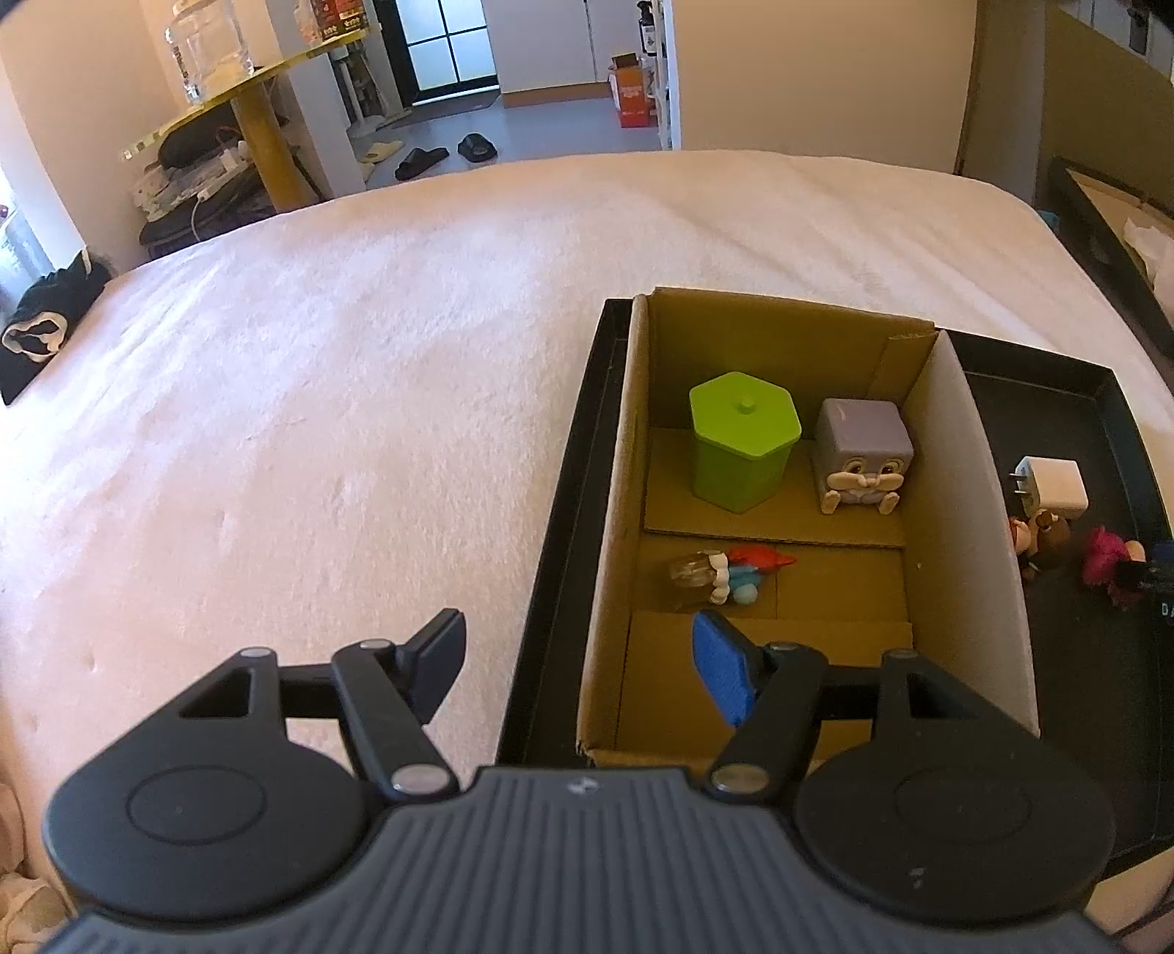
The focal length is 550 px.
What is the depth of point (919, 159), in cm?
125.9
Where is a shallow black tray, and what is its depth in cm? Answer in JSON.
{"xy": [1033, 392], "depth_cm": 30.8}
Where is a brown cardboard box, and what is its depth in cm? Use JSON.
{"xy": [927, 574], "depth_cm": 22.1}
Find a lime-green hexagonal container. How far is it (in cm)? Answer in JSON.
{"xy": [748, 428], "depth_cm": 24.7}
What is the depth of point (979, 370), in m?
0.321
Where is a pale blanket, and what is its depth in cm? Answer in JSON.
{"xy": [299, 435], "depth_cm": 37.6}
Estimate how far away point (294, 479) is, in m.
0.350
